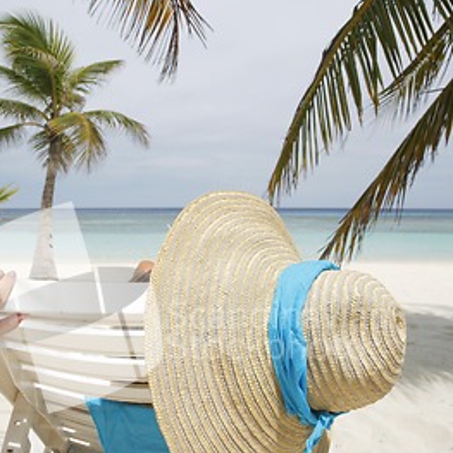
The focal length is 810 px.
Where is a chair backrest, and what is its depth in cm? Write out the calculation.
Position in the image: (73, 348)
Opposite edges: (35, 409), (124, 267)
Apparent size = √((124 − 35)² + (409 − 267)²) = 168 px
Actual size ≈ 25.5 cm
Depth = focal length × actual size / apparent size = 810 × 25.5 / 168 = 122.9 cm
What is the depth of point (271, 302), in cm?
114.8
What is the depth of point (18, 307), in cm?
121.3
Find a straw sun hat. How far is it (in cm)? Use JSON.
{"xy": [242, 348], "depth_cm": 113.4}
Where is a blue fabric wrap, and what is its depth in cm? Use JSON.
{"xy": [297, 345], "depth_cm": 109.7}
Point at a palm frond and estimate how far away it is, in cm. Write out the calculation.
Position in the image: (395, 176)
Opposite edges: (333, 255), (452, 81)
Apparent size = √((452 − 333)² + (255 − 81)²) = 211 px
Actual size ≈ 85.2 cm
Depth = focal length × actual size / apparent size = 810 × 85.2 / 211 = 327.1 cm
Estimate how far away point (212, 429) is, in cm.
113.9
